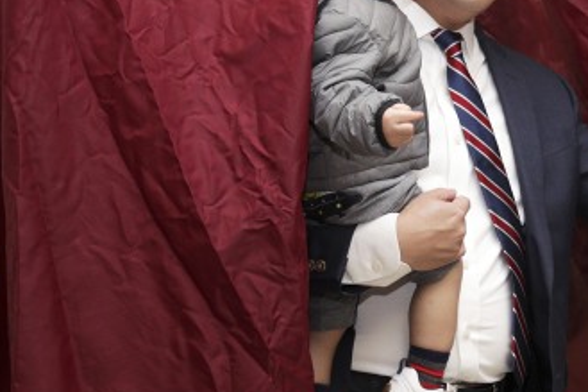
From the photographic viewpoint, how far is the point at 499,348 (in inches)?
75.6

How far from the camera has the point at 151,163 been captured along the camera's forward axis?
1632mm

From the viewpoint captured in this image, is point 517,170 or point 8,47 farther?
point 517,170

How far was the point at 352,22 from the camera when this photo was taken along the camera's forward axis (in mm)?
1790

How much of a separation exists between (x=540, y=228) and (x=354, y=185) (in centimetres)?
27

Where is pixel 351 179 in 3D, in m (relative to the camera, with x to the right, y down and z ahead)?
(0.07, -0.02, 1.83)

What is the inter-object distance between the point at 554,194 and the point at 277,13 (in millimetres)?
522

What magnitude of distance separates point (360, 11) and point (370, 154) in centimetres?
19

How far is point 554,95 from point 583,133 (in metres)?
0.09

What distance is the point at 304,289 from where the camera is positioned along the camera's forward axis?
5.45 feet

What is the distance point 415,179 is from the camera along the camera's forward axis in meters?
1.88

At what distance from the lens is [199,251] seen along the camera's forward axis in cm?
163

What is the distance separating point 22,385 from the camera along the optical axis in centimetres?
156

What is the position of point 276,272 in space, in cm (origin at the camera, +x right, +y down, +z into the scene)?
(-2, 8, 165)

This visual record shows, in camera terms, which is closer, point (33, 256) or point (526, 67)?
point (33, 256)

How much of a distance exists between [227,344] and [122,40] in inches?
13.9

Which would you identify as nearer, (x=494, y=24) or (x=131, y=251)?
(x=131, y=251)

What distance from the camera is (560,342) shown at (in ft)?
6.46

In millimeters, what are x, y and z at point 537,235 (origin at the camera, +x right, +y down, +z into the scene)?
(318, 51, 1933)

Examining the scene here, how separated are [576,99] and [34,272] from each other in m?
0.91

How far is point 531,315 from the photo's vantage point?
1.95 metres
